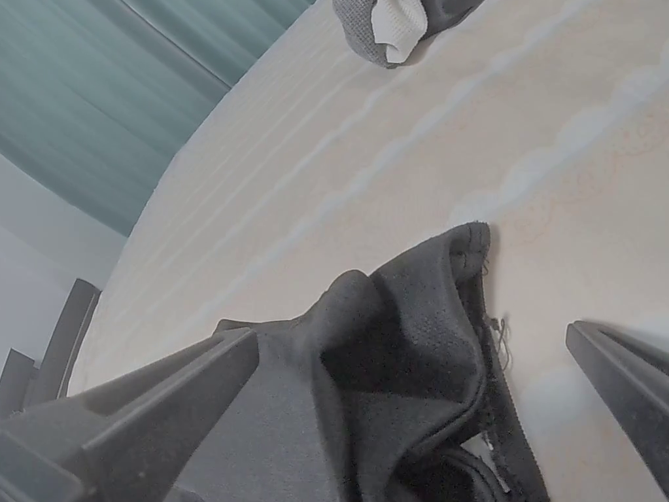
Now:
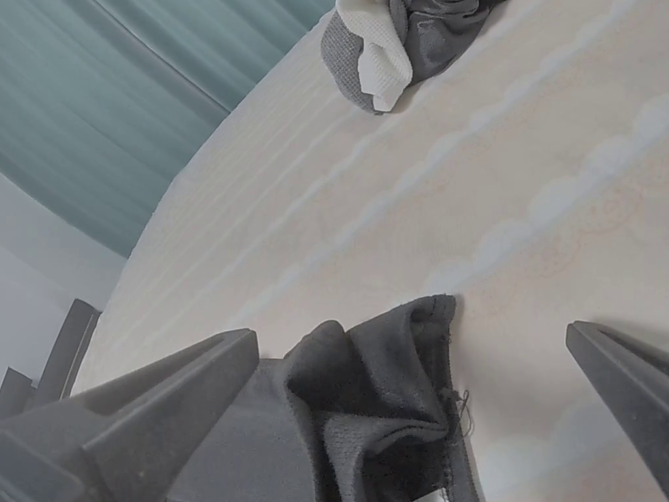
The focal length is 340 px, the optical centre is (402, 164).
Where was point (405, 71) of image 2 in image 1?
[419, 21]
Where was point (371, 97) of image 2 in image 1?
[384, 48]
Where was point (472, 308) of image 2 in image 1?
[506, 238]
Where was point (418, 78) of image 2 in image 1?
[432, 30]
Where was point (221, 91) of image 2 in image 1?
[223, 67]
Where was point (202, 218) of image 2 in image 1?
[206, 186]
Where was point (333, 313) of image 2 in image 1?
[351, 262]
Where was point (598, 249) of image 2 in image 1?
[634, 169]
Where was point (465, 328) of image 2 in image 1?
[500, 259]
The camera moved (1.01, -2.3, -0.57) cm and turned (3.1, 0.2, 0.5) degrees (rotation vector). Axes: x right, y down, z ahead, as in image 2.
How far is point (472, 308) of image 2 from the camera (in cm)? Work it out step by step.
In image 1: (506, 238)
Lens distortion: too large to triangulate
Depth by eye ≈ 12.7 cm
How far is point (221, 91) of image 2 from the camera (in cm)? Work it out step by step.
In image 1: (223, 67)
Lens distortion: too large to triangulate
Depth by eye ≈ 156.4 cm
